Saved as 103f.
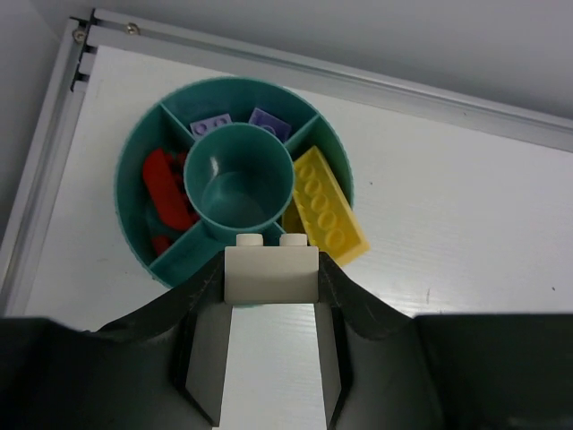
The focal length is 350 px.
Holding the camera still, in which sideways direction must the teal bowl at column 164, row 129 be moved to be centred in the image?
right
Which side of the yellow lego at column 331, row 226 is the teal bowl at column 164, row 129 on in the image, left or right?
left
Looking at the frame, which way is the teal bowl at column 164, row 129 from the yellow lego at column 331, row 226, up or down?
up
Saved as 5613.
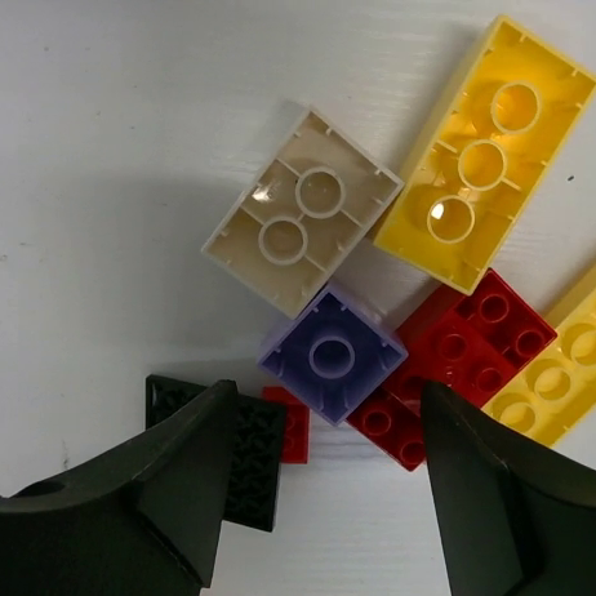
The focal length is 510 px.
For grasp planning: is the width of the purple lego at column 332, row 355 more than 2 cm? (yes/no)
yes
